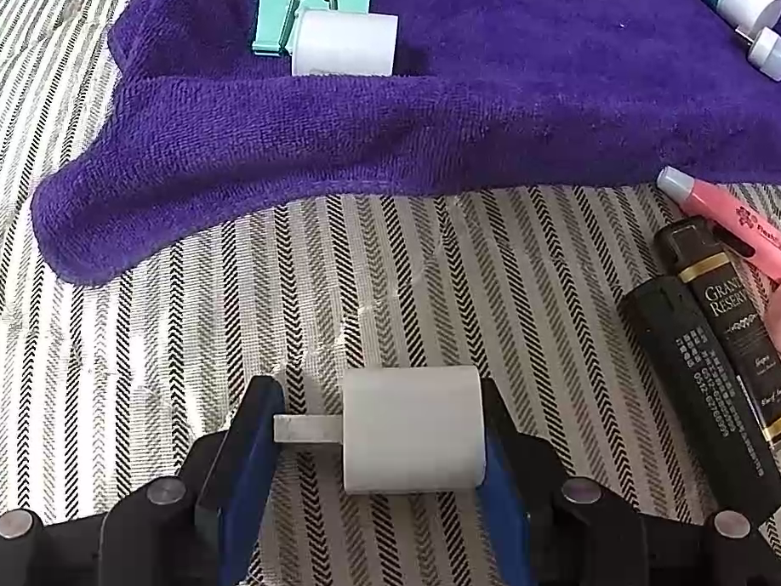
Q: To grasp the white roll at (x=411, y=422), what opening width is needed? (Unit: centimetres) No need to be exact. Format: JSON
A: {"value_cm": 3}
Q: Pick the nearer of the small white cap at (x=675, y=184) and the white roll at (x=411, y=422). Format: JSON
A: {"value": "white roll"}
